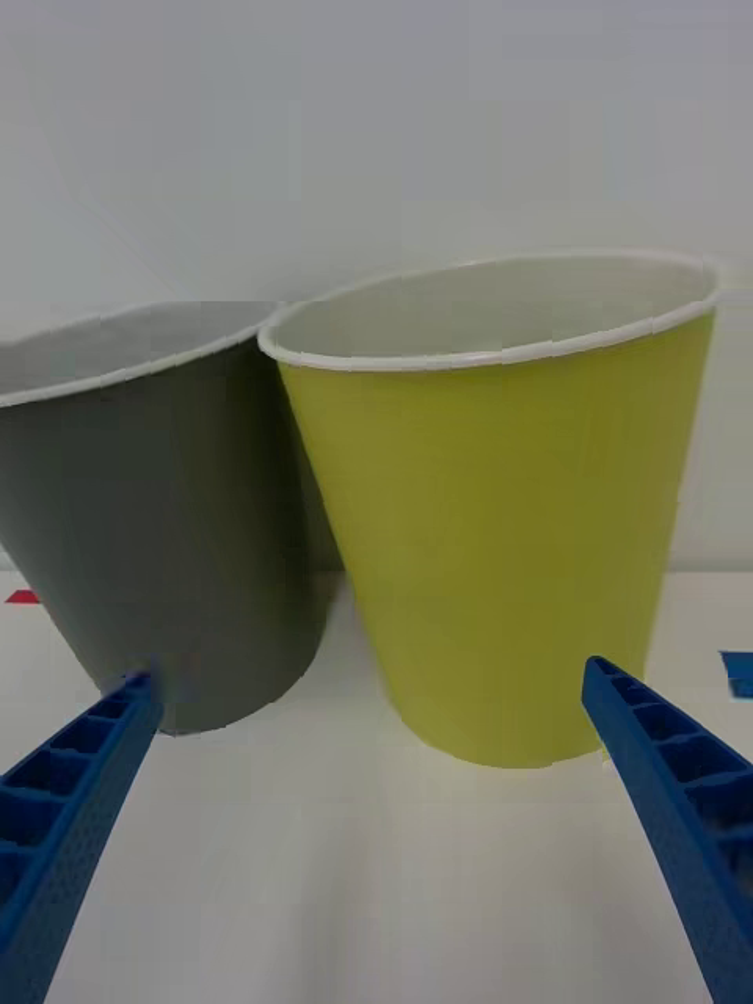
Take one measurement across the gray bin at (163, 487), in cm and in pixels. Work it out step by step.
Real size ≈ 28.1 cm
Edges: (119, 314), (186, 731)
Size in pixels = √((186 − 119)² + (731 − 314)²) = 422 px
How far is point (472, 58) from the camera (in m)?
0.319
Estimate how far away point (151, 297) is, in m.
0.434
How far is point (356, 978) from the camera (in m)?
0.247
